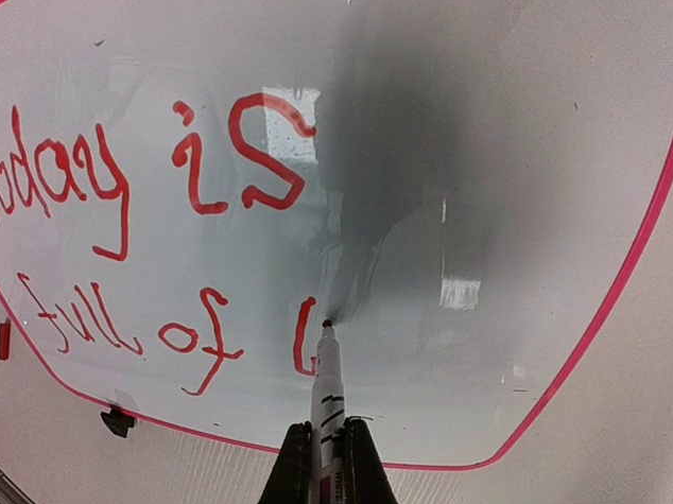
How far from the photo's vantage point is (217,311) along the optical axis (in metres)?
0.149

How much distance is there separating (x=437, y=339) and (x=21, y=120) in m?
0.195

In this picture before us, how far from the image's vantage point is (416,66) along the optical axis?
0.277ft

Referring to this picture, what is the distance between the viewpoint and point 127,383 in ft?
0.676

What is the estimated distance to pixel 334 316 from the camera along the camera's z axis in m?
0.140

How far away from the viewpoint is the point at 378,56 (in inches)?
3.33

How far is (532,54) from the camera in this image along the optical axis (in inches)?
3.02

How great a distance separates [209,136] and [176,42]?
0.101ft

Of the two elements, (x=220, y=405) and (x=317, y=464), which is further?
(x=220, y=405)

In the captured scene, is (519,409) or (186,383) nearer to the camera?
(519,409)

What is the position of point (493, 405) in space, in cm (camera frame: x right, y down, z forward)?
(8.1, 7.9, 16.5)

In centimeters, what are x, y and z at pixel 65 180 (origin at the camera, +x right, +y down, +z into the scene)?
(-11.1, -2.9, 11.9)

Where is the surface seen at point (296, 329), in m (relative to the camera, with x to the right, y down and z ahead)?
(-0.016, 0.032, 0.148)

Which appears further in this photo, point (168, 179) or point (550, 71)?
point (168, 179)

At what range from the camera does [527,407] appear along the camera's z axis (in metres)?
0.164

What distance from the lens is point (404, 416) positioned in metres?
0.178

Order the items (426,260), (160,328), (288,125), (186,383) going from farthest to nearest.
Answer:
(186,383)
(160,328)
(426,260)
(288,125)

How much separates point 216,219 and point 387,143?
0.063 meters

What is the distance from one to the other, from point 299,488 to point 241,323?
0.095m

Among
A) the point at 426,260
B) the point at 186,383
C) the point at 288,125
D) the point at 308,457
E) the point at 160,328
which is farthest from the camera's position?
the point at 186,383

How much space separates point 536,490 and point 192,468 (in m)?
0.278

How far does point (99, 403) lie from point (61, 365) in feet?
0.156

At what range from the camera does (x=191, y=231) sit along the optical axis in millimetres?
126
